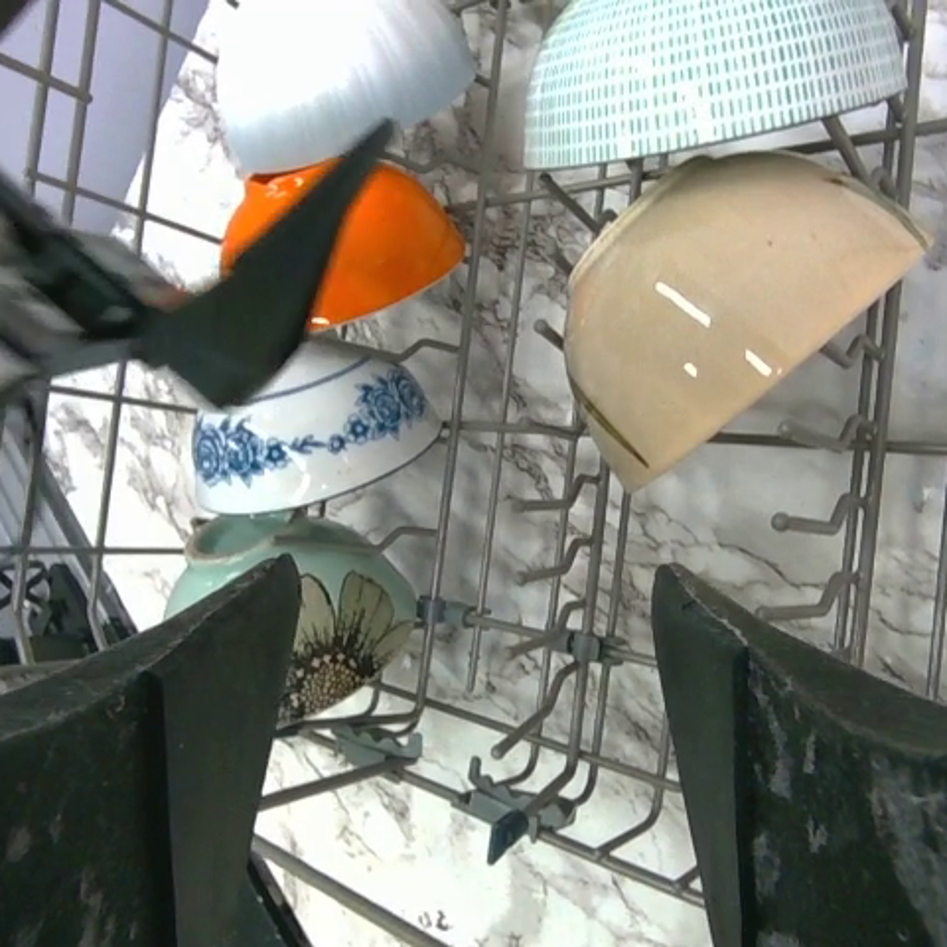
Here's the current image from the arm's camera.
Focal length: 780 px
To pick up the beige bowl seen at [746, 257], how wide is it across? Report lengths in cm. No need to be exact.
Just about 9 cm.

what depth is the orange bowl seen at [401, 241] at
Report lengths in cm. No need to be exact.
The depth is 33 cm.

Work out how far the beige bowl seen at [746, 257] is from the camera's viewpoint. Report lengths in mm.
194 mm from the camera.

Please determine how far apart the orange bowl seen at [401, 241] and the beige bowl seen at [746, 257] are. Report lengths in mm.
My estimate is 173 mm.

